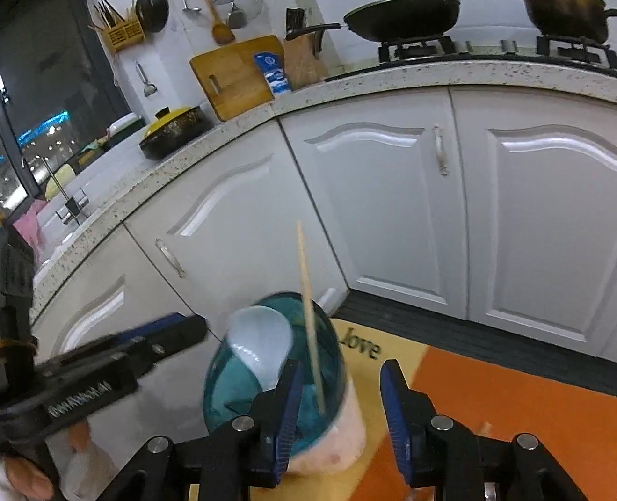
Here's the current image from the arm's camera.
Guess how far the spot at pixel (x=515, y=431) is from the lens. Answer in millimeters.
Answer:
170 millimeters or so.
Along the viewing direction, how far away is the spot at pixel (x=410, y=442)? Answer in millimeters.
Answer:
Approximately 63 millimeters.
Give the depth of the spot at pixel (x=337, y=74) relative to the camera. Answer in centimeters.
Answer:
It's 101.5 centimeters away.
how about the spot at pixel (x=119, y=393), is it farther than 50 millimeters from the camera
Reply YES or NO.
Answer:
YES
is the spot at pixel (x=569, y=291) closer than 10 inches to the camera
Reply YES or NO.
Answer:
NO
